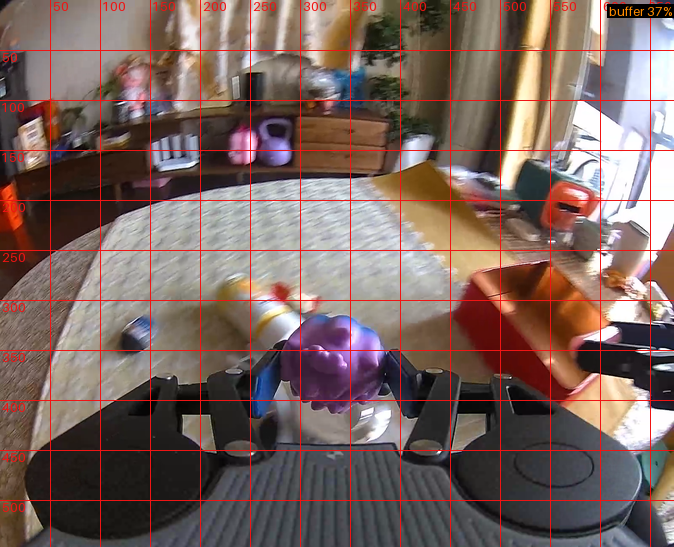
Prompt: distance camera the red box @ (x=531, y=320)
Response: Roughly 38 centimeters.

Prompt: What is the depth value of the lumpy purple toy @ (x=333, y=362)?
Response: Roughly 12 centimeters.

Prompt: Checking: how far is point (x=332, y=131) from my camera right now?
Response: Roughly 157 centimeters.

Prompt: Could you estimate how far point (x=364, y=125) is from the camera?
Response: Roughly 157 centimeters.

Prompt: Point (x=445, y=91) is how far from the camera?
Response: Roughly 161 centimeters.

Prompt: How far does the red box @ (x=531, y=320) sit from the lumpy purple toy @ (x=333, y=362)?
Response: Roughly 38 centimeters.

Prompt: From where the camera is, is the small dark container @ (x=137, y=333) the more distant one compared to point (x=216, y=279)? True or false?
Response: False.

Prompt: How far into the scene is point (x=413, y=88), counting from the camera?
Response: Roughly 159 centimeters.

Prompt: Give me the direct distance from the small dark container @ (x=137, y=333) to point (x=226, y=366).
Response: Roughly 10 centimeters.

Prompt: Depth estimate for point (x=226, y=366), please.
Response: Roughly 29 centimeters.

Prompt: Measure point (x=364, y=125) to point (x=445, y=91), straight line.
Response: Roughly 61 centimeters.

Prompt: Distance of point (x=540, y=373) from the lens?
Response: Roughly 24 centimeters.

